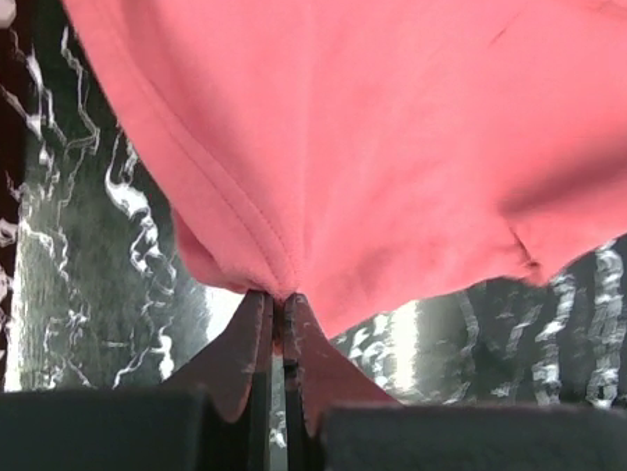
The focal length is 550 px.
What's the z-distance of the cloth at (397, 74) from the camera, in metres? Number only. 0.388
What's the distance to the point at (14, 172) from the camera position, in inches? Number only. 12.5
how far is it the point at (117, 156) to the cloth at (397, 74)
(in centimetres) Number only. 20.1
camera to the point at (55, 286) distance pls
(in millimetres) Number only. 330
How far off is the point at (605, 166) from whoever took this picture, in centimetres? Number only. 45.0
